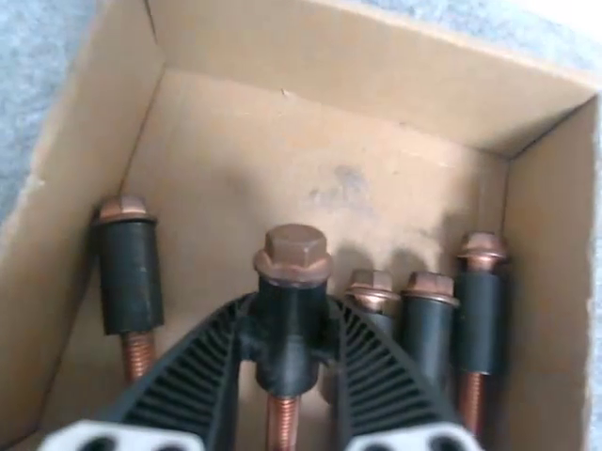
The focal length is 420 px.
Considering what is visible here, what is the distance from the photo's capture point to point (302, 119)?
175mm

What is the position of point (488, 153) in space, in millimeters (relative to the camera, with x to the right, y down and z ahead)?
(76, -31, 182)

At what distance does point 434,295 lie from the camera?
0.478 feet

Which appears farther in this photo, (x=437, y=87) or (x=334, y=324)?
(x=437, y=87)

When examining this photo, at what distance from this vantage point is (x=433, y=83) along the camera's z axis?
148 millimetres

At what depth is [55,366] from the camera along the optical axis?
13.6cm

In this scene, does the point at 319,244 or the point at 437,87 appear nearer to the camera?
the point at 319,244

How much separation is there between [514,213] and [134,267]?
0.141 meters

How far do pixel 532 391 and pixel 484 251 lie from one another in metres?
0.048

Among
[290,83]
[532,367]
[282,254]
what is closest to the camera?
[282,254]

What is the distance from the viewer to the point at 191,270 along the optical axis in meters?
0.154

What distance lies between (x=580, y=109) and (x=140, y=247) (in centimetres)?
15.3

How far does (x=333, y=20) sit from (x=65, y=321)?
0.418 ft

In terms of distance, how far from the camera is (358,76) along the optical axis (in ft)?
0.506

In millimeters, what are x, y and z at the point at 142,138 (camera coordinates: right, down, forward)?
(-65, -34, 164)

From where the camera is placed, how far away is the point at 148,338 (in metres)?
0.136

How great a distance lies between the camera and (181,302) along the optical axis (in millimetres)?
151
